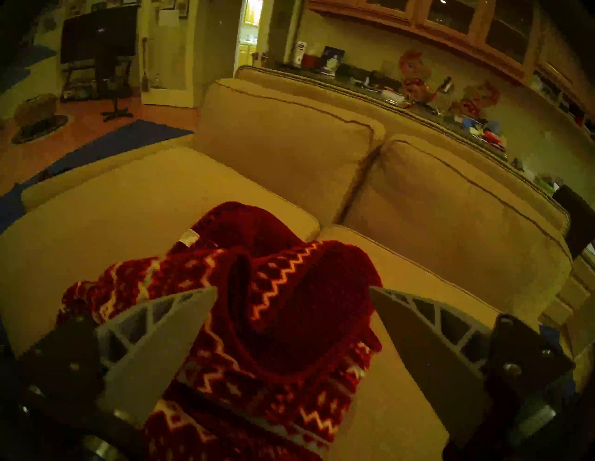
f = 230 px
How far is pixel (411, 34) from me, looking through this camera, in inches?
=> Approximately 52.6 in
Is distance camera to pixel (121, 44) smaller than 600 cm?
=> Yep
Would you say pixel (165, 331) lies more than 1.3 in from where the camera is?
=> Yep
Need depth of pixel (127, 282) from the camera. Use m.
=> Approximately 0.181 m
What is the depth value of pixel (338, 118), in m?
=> Approximately 0.603 m
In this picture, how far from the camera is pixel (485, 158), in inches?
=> Approximately 23.7 in
